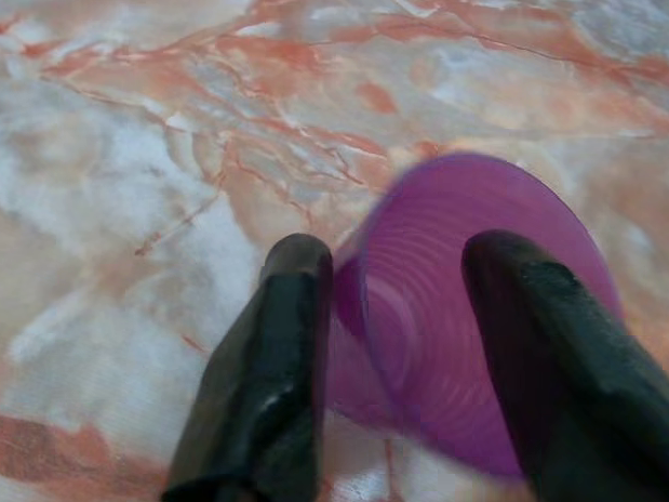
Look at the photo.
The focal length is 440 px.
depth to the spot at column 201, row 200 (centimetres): 20
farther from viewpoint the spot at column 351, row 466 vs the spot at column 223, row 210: spot at column 223, row 210
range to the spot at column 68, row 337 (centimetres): 16
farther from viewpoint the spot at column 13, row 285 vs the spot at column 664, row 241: spot at column 664, row 241
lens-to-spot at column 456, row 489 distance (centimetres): 16
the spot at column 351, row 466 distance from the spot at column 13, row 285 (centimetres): 14
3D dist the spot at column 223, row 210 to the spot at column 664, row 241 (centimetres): 26
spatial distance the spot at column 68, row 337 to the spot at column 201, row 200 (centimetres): 8
